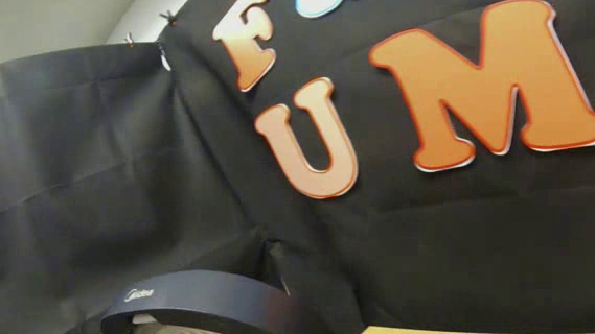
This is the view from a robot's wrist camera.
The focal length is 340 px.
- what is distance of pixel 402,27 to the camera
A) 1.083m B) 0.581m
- B
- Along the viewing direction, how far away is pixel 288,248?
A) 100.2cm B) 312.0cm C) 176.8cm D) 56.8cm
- A
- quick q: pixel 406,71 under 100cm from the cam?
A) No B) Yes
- B
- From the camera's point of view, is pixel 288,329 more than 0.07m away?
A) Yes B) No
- A
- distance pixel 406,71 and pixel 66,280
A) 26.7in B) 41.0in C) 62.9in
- B
